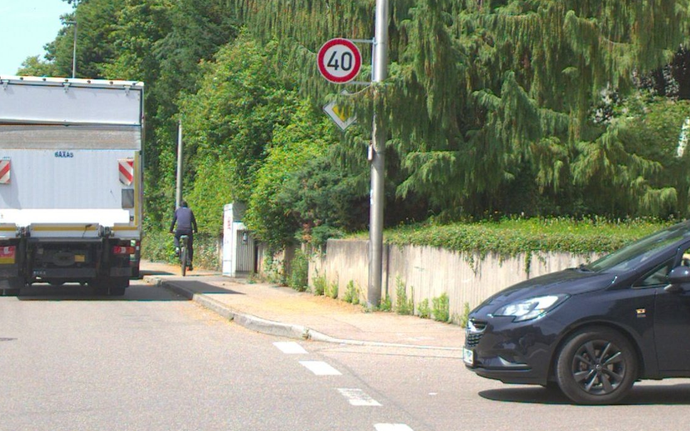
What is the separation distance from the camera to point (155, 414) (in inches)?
615

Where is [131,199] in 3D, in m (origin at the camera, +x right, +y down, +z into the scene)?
(-3.50, -0.27, 35.28)

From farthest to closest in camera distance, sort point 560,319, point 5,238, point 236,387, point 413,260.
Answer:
1. point 5,238
2. point 413,260
3. point 236,387
4. point 560,319

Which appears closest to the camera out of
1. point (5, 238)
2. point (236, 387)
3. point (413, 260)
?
point (236, 387)

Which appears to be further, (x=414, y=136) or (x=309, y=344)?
(x=414, y=136)

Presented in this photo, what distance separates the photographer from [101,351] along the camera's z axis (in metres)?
22.3

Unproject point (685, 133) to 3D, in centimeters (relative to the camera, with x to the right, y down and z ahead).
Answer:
(581, -140, 3705)

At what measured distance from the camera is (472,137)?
29.4m

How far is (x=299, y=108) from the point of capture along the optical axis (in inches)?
1605

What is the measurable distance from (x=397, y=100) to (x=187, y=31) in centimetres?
3442

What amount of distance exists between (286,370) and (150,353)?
8.67 feet

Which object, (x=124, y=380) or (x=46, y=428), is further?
(x=124, y=380)

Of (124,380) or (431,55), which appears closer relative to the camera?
(124,380)

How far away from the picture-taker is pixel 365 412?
52.5 feet

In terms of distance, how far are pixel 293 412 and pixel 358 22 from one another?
58.0ft

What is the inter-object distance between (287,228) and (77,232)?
713cm

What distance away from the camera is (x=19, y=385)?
1785 cm

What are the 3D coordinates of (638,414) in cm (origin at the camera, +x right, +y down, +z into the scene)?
(218, 147, 1610)

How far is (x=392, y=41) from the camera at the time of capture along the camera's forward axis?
32709 millimetres

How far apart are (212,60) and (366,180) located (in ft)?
60.6

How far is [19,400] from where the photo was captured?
16.6 meters

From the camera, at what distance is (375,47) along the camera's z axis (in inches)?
1121

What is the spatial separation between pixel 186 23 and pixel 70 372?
4344 cm
